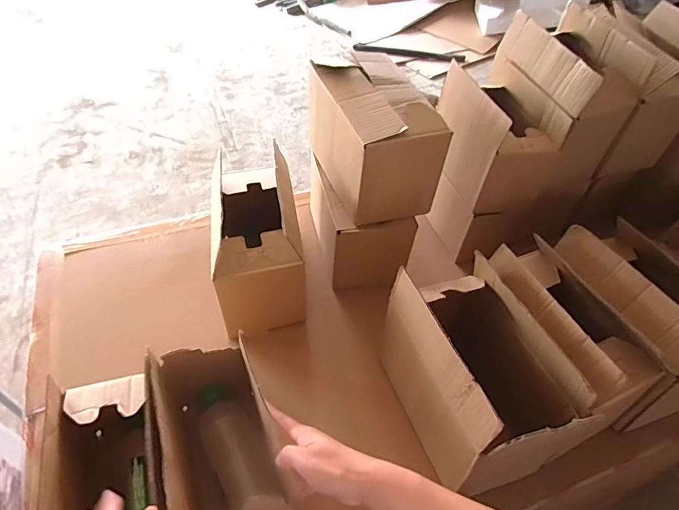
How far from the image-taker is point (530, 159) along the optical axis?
0.702m

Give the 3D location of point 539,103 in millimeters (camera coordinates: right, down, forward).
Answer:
(323, -246, 730)

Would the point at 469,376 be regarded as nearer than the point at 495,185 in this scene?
Yes

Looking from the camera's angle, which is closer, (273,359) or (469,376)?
(469,376)

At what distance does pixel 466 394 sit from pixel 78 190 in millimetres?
2285

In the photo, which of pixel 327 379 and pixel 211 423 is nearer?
pixel 211 423

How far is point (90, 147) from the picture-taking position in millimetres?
2437

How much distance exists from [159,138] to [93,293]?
195.9cm

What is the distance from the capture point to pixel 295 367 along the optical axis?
735mm

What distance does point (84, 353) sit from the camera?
710mm

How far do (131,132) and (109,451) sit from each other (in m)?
2.327

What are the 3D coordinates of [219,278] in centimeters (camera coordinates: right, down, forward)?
(-17.0, 3.4, 64.0)

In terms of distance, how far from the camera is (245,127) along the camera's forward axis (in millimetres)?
2594

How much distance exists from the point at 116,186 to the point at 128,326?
5.700ft

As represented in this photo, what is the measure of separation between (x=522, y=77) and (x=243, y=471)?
735 millimetres

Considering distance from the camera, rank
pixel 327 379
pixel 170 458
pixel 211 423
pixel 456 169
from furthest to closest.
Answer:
pixel 456 169 > pixel 327 379 > pixel 211 423 > pixel 170 458

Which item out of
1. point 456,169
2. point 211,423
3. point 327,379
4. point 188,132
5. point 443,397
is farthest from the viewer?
point 188,132

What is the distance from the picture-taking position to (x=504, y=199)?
2.496ft

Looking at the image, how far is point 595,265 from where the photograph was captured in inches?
24.49

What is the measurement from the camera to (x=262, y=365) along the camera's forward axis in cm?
73.0

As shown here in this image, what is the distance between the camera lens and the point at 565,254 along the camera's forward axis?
2.157 ft

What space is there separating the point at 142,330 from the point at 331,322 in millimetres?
313

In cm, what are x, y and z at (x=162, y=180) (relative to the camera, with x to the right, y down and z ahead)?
(-88.9, -37.1, 226.1)
